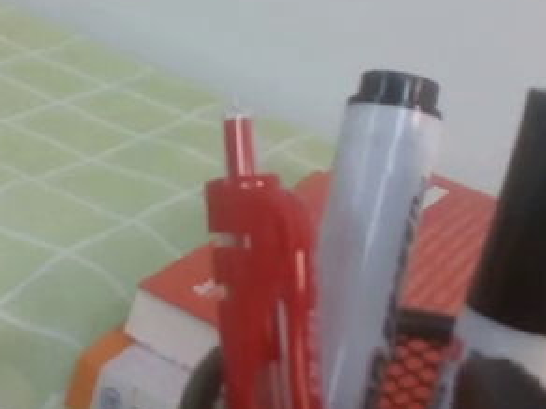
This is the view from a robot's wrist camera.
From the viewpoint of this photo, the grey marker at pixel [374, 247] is 17.6 cm away.
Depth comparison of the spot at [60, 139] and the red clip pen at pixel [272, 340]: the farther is the spot at [60, 139].
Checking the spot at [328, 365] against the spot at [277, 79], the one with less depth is the spot at [328, 365].
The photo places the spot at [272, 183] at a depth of 16.5 cm.
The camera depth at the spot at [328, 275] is 17.9 cm.
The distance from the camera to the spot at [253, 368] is 16.0 cm.
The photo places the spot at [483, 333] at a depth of 15.8 cm.
